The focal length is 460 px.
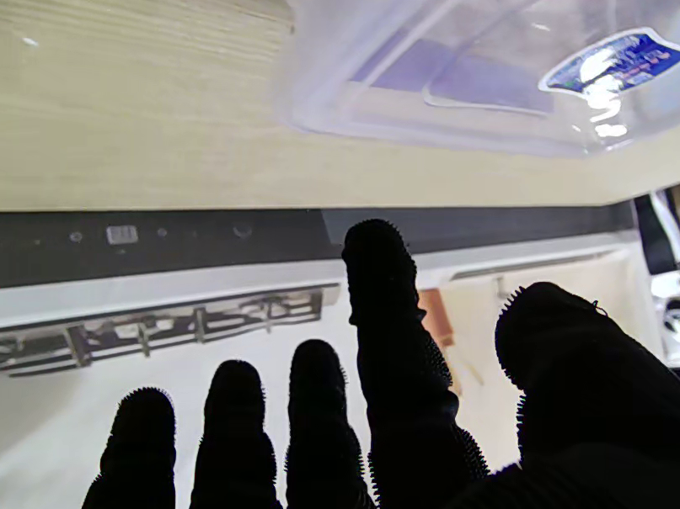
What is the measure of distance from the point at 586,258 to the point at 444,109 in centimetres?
78.6

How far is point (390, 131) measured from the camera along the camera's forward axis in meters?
0.17

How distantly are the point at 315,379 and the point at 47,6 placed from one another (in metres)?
0.18

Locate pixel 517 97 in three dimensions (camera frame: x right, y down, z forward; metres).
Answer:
(0.064, -0.057, 0.167)

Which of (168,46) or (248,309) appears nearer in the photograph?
(168,46)

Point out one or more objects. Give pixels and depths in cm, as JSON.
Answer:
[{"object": "container", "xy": [498, 67], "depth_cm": 14.4}]

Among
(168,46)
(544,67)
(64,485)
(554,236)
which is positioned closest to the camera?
(544,67)

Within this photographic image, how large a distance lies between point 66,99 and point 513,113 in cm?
22.6

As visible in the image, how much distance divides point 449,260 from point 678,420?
0.64 meters

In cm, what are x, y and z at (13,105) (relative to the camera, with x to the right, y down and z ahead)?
(-17.1, -7.8, 24.4)

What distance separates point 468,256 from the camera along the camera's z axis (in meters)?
0.70

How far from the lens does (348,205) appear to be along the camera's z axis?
0.55 metres

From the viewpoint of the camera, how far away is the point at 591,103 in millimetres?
180

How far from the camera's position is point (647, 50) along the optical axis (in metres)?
0.15

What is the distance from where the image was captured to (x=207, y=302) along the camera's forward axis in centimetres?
45.6

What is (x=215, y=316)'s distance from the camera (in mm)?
456

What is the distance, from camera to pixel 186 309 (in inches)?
17.48

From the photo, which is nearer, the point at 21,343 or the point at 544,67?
the point at 544,67
